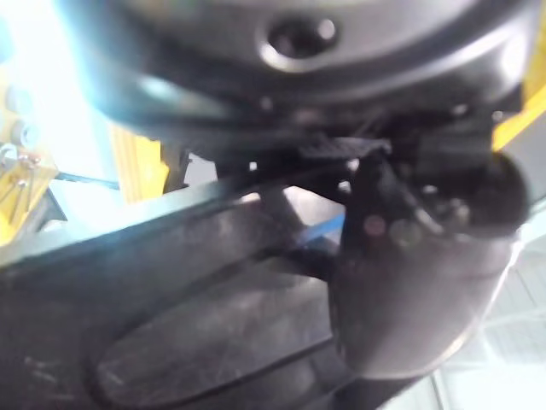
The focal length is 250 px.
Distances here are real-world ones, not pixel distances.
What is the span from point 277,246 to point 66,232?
0.206 ft

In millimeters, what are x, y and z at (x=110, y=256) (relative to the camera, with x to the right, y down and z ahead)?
(-49, 10, 72)

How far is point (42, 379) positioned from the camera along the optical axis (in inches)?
2.89

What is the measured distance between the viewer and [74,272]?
7.0 centimetres

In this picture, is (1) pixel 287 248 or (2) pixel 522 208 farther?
(1) pixel 287 248

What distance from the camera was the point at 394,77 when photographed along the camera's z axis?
0.146ft

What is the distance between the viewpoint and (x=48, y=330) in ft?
0.233

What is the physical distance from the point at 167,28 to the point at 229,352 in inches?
4.01

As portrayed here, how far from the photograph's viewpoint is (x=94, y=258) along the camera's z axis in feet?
0.232

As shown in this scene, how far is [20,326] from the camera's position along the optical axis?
0.067m

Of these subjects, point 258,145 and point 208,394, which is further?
point 208,394

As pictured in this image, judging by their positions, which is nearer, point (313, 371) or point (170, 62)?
point (170, 62)

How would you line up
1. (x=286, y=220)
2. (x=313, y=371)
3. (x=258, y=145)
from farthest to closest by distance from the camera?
(x=313, y=371), (x=286, y=220), (x=258, y=145)

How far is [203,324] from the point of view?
93 mm

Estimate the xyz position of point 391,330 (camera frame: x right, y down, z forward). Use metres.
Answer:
(0.029, 0.030, 0.069)

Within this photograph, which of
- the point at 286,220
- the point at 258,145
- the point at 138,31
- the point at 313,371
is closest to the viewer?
the point at 138,31

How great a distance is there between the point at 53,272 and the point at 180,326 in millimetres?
41

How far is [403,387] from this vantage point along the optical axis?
12.7 centimetres

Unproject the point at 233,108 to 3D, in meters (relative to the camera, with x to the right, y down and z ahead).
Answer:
(-0.010, -0.022, 0.051)

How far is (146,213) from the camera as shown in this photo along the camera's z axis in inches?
2.97

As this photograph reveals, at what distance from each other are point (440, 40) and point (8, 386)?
0.130 m

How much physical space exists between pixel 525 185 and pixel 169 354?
11.2 cm

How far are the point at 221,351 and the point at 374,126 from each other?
0.308ft
